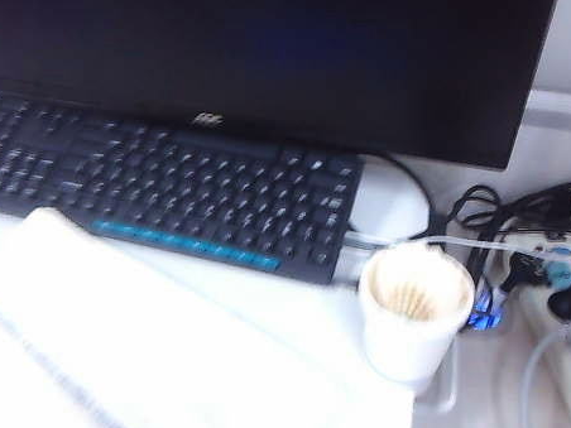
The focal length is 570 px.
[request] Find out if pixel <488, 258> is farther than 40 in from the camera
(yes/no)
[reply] no
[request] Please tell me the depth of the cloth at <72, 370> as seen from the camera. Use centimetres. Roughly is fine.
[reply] I'd estimate 42 cm.
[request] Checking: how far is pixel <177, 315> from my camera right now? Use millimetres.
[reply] Roughly 461 mm from the viewpoint.
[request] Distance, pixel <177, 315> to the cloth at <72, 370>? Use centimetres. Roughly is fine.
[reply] Looks like 9 cm.
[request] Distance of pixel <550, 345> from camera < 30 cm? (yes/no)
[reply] no
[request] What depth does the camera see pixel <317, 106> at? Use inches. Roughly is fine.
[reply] 20 in.
